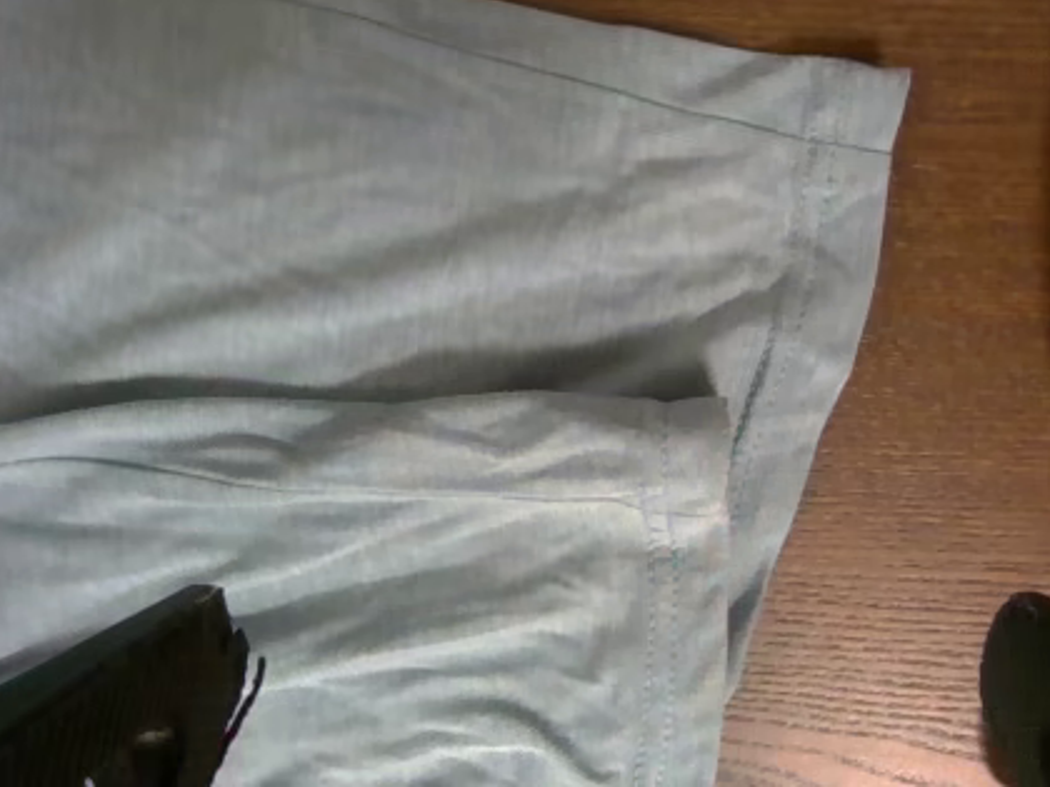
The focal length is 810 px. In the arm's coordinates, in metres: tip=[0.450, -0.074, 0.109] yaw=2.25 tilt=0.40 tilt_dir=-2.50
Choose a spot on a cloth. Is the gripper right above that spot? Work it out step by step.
Cloth: pixel (348, 266)
Where the gripper would land: (605, 462)
Offset right in the image ≈ -0.066 m
Offset up in the image ≈ 0.048 m
Image right, in the arm's axes = (cos(yaw), sin(yaw)) = (cos(2.25), sin(2.25)) = (-0.628, 0.778)
Image up, in the arm's axes = (-sin(yaw), cos(yaw)) = (-0.778, -0.628)
Move = offset right * image right + offset up * image up = -0.066 * (-0.628, 0.778) + 0.048 * (-0.778, -0.628) = (0.004, -0.081) m
New position = tip + move = (0.450, -0.074) + (0.004, -0.081) = (0.454, -0.155) m
Distance to move = sqrt(0.004^2 + (-0.081)^2) = 0.081 m
Lined up (within 0.02 m)? 0.081 >= 0.02, so no
